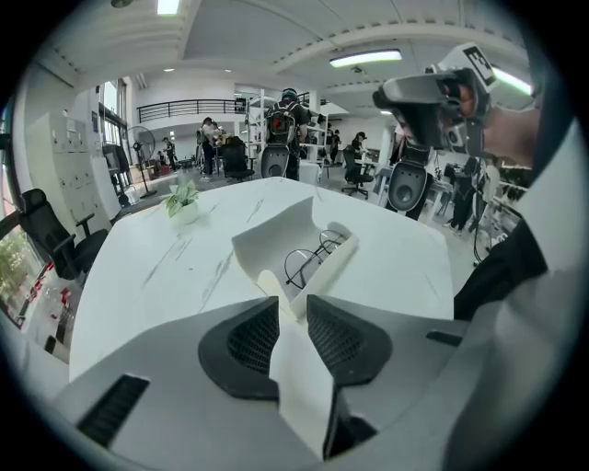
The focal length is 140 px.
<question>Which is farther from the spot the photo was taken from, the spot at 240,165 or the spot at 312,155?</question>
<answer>The spot at 312,155</answer>
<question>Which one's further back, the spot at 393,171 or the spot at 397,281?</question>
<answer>The spot at 393,171</answer>
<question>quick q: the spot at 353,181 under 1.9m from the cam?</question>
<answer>No</answer>
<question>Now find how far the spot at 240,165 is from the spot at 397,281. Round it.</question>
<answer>3.1m</answer>
